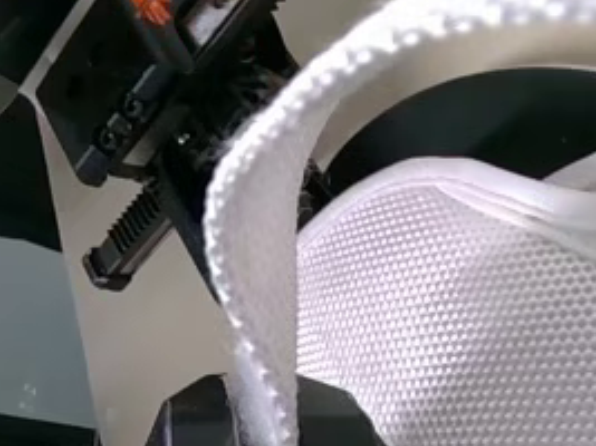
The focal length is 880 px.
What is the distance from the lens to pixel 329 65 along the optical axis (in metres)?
0.068

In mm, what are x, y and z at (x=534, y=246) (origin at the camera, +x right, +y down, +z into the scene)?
(39, 4, 152)

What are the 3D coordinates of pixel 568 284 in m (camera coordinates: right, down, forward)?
(0.042, 0.010, 0.144)

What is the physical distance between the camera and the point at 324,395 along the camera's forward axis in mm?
83

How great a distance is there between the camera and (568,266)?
146 mm

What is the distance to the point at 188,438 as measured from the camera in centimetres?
7.3

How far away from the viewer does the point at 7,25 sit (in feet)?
0.572

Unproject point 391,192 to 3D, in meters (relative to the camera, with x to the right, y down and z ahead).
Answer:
(0.018, -0.005, 0.179)

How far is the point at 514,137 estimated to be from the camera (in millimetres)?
199

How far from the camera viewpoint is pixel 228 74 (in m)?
0.213

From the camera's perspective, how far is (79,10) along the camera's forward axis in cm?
20.1

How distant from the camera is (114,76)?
20.6cm
